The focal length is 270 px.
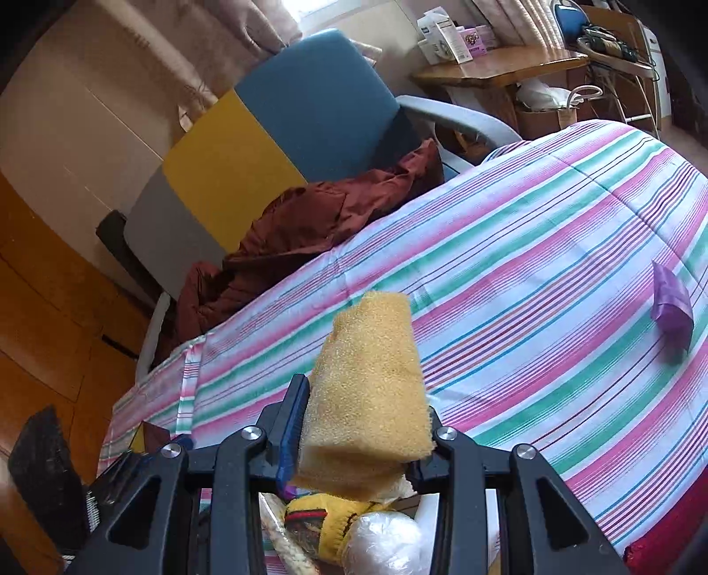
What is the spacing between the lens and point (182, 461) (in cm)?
6.0

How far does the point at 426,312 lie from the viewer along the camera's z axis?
0.238m

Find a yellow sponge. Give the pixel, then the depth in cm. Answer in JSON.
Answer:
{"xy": [371, 390], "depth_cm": 7.5}

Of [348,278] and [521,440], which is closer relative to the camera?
[521,440]

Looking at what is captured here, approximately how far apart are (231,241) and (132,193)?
25.51 inches

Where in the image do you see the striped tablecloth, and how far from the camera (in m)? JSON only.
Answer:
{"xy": [531, 310], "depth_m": 0.182}

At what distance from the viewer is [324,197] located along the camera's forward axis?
0.444 m

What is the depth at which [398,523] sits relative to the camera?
123mm

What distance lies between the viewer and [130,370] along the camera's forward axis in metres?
1.044

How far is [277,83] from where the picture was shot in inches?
22.51

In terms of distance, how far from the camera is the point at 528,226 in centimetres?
21.7

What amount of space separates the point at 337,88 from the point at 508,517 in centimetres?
88.4

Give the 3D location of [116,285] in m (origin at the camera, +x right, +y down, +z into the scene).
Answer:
(-1.357, -0.141, 1.160)

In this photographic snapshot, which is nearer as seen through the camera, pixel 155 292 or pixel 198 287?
pixel 198 287

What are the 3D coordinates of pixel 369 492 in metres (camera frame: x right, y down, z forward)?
(0.008, 0.070, 0.087)

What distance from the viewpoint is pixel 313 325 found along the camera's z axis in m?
0.308

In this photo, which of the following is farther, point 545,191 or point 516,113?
point 516,113

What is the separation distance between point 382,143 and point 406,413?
81.6 centimetres

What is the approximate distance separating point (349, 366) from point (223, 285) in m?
0.539
